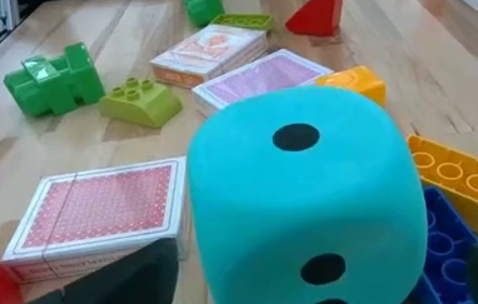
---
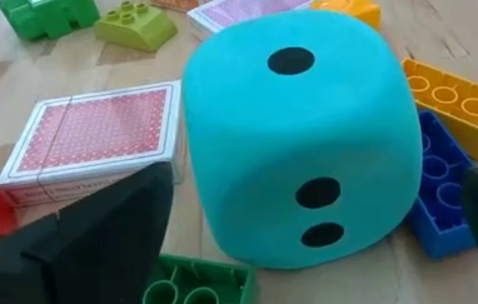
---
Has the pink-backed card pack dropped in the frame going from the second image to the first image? yes
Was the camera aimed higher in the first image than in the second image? yes
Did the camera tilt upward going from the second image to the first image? yes
